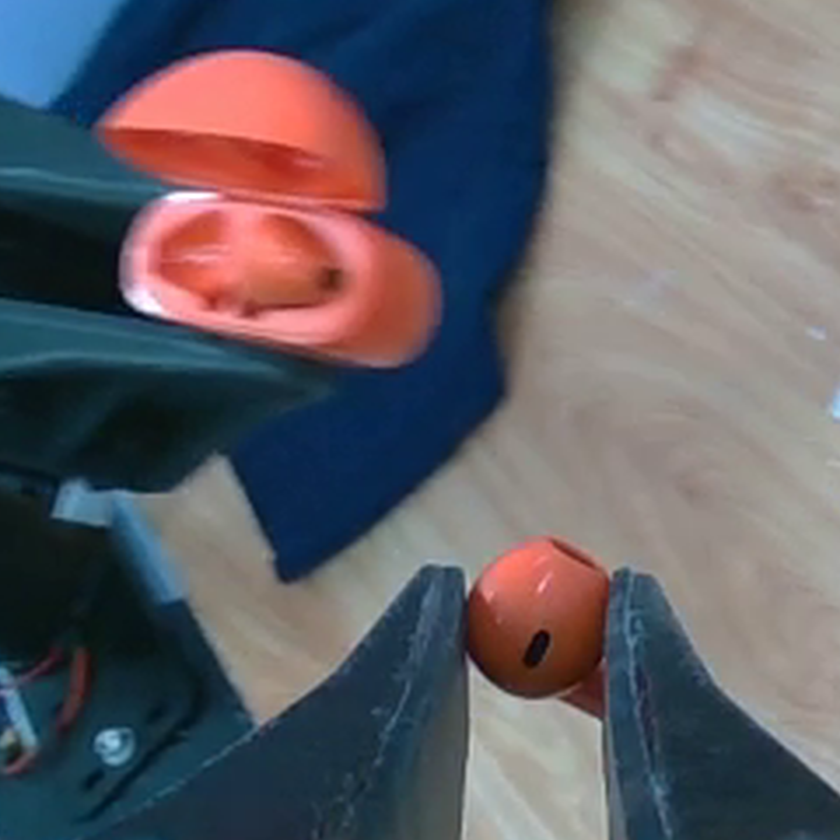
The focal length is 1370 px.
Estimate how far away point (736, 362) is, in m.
0.457
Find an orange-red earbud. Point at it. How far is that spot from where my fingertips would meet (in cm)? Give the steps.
Where the fingertips would meet: pixel (539, 608), depth ~ 14.9 cm
Orange-red earbud: pixel (544, 596), depth ~ 13.8 cm
Forward = object depth - fingertip depth = 13.8 - 14.9 = -1.1 cm
Right of the fingertips ~ 0.1 cm
Down from the fingertips ~ -0.3 cm
Straight-line distance = sqrt(forward**2 + right**2 + down**2) = sqrt((-1.1)**2 + 0.1**2 + (-0.3)**2) = 1.1 cm
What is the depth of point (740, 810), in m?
0.084
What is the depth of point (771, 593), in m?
0.415
